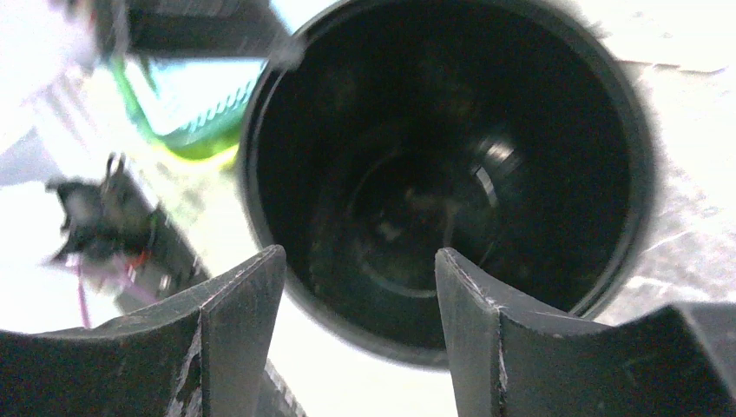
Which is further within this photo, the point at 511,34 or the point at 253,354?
the point at 511,34

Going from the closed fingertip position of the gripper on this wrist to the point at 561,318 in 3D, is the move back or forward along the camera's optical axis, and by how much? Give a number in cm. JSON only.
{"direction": "back", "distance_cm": 7.3}

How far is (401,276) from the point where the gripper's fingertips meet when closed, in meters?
0.32

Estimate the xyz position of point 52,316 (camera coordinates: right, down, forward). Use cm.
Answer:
(-46.3, 15.8, 53.5)

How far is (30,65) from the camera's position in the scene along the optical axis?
1.811ft

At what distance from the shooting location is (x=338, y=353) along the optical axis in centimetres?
49.1

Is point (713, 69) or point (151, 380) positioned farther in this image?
point (713, 69)

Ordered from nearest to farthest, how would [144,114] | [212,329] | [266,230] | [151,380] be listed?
[151,380]
[212,329]
[266,230]
[144,114]

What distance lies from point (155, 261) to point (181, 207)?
0.08 m

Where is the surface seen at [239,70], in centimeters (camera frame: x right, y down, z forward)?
(-16.3, -16.4, 45.2)

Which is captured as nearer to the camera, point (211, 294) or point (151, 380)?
point (151, 380)

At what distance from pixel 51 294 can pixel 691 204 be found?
883 mm

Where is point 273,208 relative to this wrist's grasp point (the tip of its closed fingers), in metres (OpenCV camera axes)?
(-0.064, -0.018, 0.110)

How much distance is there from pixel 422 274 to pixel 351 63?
0.889ft

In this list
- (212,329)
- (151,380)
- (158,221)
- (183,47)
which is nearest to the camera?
(151,380)

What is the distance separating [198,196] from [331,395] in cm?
33.1

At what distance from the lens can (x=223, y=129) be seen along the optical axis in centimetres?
46.7

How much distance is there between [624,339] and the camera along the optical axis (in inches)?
1.65

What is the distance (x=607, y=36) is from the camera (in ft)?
1.68

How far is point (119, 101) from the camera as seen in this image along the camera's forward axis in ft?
1.90

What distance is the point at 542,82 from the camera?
270mm

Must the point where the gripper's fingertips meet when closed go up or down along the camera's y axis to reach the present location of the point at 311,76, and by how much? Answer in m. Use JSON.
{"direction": "up", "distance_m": 0.110}

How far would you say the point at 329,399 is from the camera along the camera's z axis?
484 millimetres

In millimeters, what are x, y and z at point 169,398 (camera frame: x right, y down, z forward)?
(-37, 35, 68)

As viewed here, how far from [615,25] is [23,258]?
760mm

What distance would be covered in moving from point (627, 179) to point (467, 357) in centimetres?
17.3

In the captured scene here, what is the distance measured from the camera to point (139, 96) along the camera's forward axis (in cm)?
45.6
